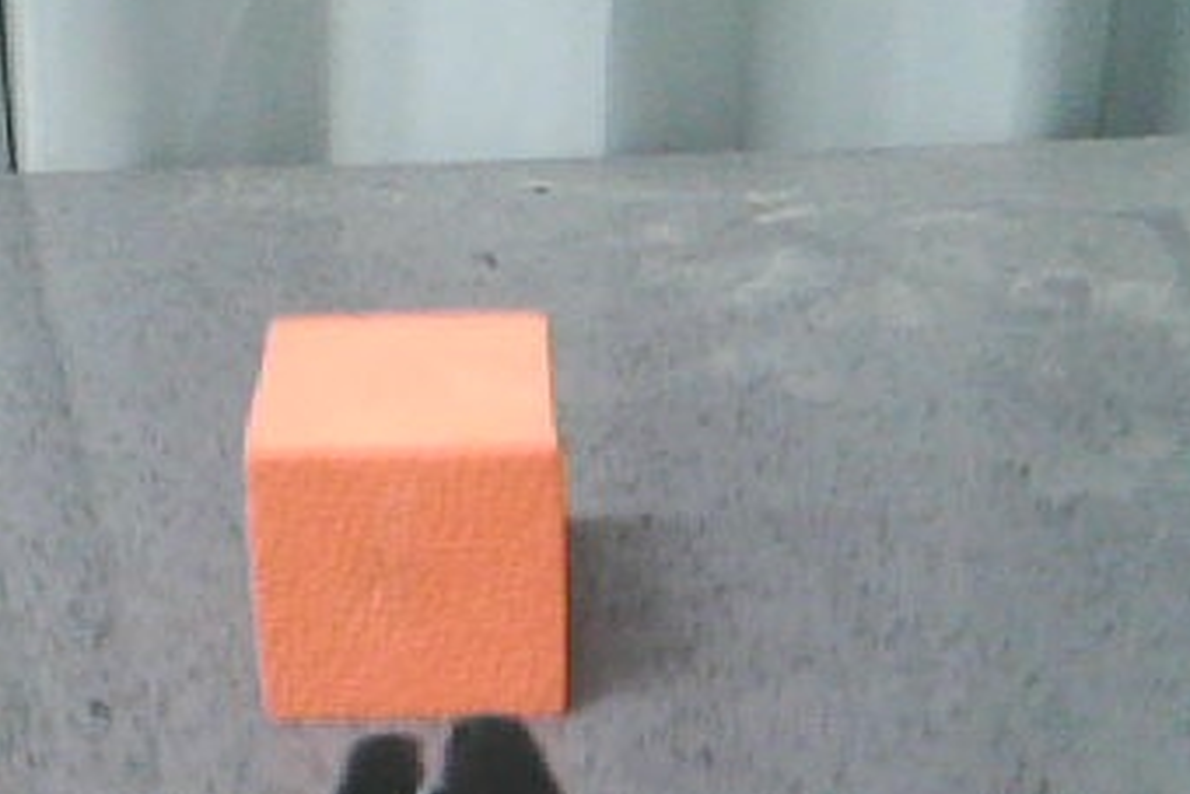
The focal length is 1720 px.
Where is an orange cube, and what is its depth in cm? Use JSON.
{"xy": [411, 477], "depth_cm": 31.4}
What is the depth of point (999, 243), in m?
0.567
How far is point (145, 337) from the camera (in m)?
0.519
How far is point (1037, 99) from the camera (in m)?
0.669
